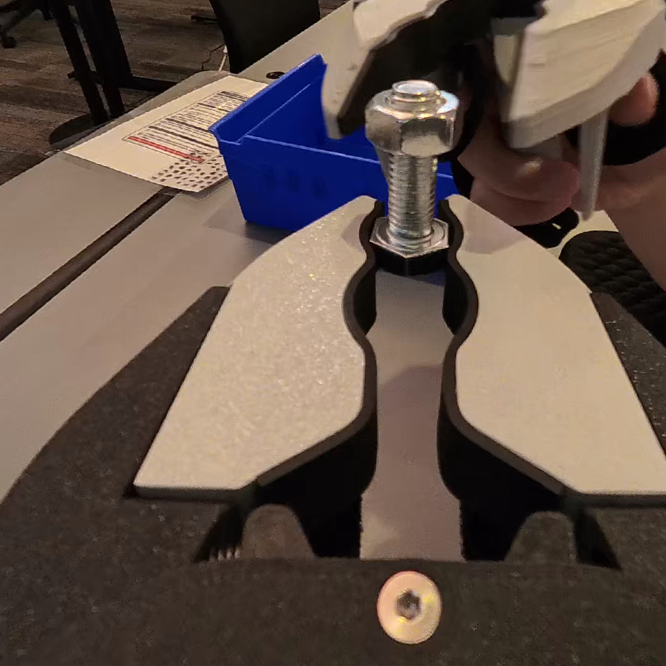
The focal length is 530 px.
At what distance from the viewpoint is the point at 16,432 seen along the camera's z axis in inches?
15.20

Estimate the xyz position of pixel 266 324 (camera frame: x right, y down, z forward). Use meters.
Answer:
(-0.010, -0.003, 0.091)

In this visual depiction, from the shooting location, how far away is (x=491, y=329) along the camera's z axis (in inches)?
3.36

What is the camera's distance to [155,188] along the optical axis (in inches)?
22.65

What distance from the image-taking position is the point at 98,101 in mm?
1961

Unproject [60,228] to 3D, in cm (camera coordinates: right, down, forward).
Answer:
(-25.1, -10.9, 53.6)

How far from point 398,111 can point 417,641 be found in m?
0.074

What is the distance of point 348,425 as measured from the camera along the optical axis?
0.075 metres

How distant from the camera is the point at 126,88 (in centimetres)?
251.5

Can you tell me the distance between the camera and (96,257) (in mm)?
501

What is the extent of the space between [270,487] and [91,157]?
656 mm

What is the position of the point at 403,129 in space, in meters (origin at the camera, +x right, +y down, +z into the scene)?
(0.012, -0.036, 0.086)

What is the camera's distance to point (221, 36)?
9.844 feet

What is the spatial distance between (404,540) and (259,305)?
25.6 cm

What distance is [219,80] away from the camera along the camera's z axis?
773 millimetres
